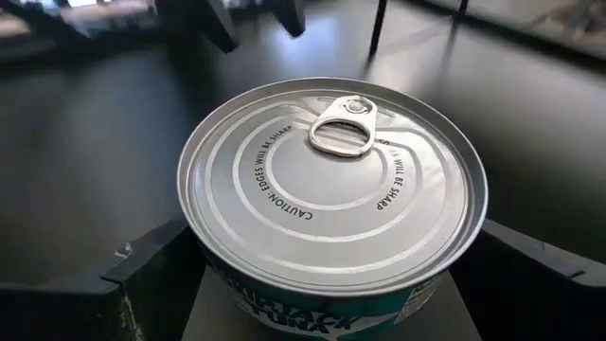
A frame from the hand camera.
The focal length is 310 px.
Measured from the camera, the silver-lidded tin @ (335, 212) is 82 millimeters away.
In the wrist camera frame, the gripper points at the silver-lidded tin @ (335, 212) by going up.
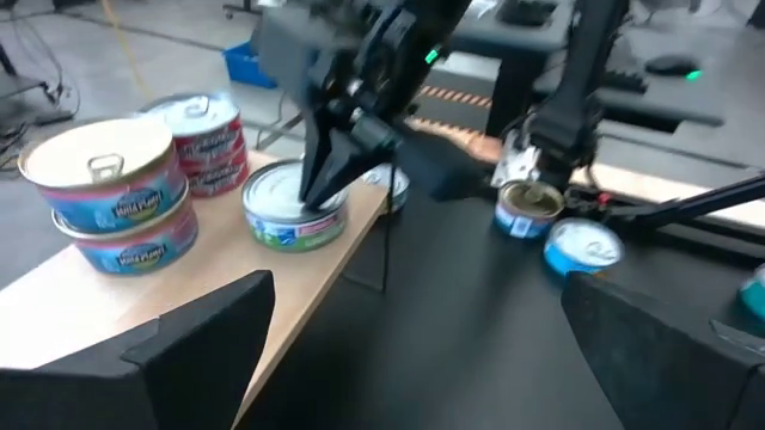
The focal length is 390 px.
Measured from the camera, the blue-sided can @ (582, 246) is 483 millimeters away.
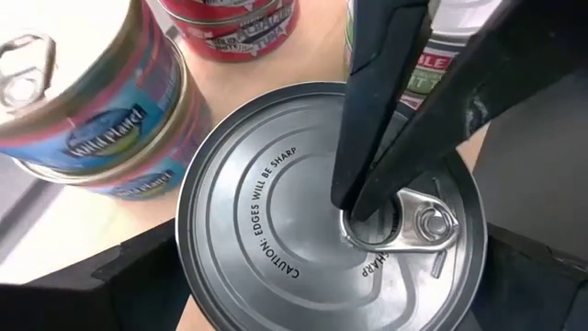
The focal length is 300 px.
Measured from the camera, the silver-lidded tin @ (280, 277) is 76 millimeters away.
